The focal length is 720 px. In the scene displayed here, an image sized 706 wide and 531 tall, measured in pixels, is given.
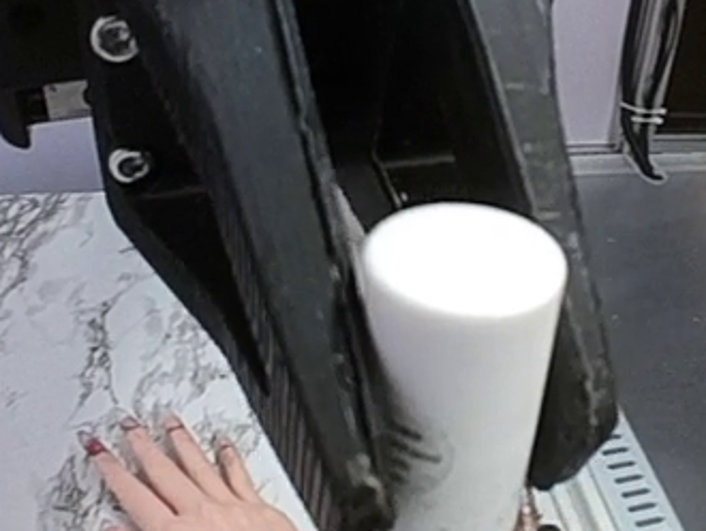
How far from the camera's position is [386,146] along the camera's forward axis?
113 millimetres

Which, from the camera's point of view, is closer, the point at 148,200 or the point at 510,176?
the point at 510,176

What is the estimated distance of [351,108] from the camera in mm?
113

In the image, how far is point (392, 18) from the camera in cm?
9.8

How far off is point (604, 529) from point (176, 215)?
35.1cm

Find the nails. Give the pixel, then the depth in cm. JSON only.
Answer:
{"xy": [170, 422], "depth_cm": 41.1}

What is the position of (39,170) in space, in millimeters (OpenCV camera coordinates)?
(-312, -87, 669)

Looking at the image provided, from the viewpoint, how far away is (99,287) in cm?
53.0

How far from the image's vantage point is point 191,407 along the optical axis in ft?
1.44

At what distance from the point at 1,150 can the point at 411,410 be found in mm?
705

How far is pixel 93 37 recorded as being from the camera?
0.09m

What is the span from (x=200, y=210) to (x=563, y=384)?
0.06 meters

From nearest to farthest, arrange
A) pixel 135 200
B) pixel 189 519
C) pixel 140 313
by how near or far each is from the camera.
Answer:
1. pixel 135 200
2. pixel 189 519
3. pixel 140 313

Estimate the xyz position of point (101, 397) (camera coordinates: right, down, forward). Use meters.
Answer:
(-0.161, 0.086, 0.443)

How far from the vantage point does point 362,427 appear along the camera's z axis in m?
0.06

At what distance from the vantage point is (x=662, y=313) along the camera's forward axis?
0.52 meters

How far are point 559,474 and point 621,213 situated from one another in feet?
2.00

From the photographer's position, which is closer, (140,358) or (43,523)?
(43,523)
